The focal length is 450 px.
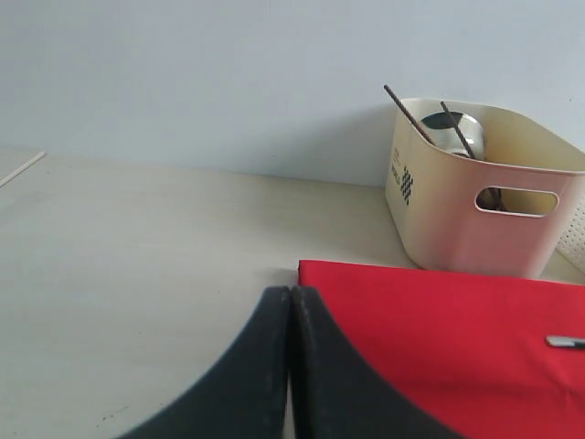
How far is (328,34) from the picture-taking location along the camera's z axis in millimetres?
595

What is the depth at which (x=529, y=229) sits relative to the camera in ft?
1.517

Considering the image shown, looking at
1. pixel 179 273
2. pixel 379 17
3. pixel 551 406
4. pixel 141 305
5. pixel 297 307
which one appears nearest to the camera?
pixel 297 307

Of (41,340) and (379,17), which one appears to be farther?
(379,17)

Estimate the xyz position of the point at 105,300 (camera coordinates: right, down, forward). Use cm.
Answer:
(-17.0, 9.3, 41.7)

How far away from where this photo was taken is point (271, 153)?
680 millimetres

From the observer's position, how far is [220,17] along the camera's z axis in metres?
0.588

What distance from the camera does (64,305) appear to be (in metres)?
0.406

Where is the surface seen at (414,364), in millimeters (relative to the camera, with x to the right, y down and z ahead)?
(101, 135, 369)

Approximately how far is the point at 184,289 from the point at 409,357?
217 millimetres

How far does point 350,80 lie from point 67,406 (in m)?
0.496

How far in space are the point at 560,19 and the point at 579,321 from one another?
0.383 meters

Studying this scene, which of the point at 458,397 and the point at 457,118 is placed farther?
the point at 457,118

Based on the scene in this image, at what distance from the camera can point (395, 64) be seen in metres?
0.612

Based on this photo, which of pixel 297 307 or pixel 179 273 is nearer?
pixel 297 307

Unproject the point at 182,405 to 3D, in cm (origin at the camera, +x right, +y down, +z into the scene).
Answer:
(-1.5, 2.9, 6.5)

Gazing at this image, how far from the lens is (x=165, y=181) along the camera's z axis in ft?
2.123

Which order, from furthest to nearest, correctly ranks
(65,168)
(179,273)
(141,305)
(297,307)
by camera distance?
(65,168) > (179,273) > (141,305) > (297,307)

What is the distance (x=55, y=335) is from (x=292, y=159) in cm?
40.5

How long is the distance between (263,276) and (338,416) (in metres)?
0.412

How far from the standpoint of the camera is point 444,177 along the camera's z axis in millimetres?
460

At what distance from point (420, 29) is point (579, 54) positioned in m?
0.216

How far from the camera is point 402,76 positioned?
62.0 cm
